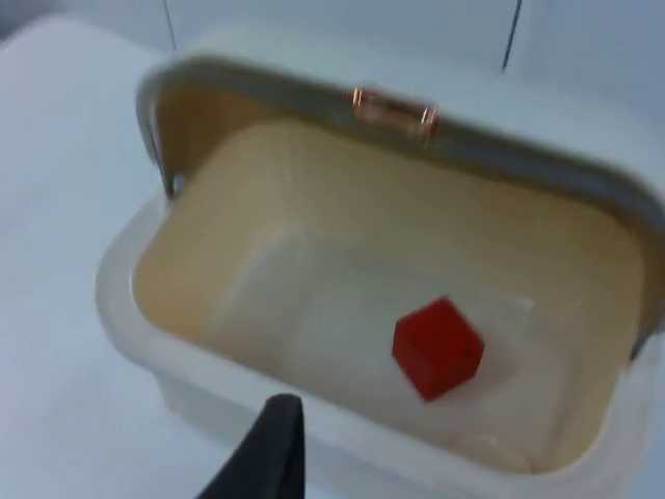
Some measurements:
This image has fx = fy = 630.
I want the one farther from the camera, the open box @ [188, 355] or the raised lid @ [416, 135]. the open box
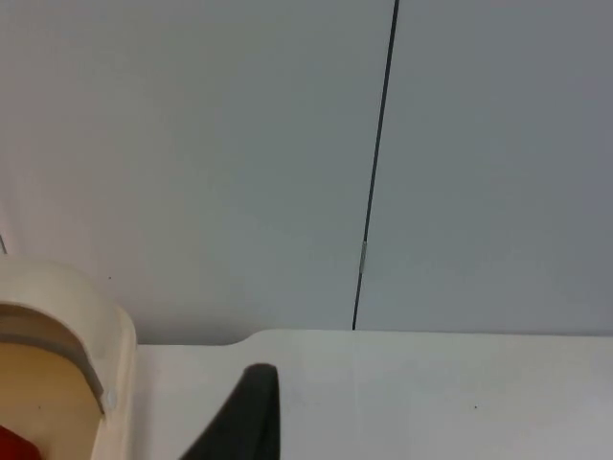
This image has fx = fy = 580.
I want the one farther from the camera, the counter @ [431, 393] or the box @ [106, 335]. the counter
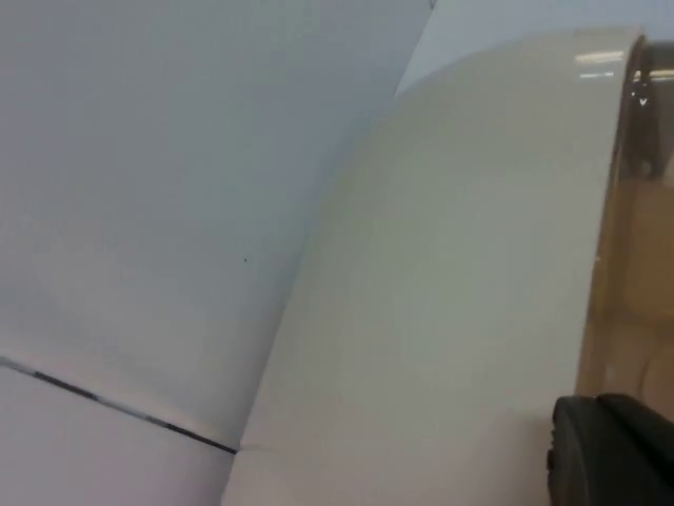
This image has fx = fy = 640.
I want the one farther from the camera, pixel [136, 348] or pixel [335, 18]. pixel [335, 18]
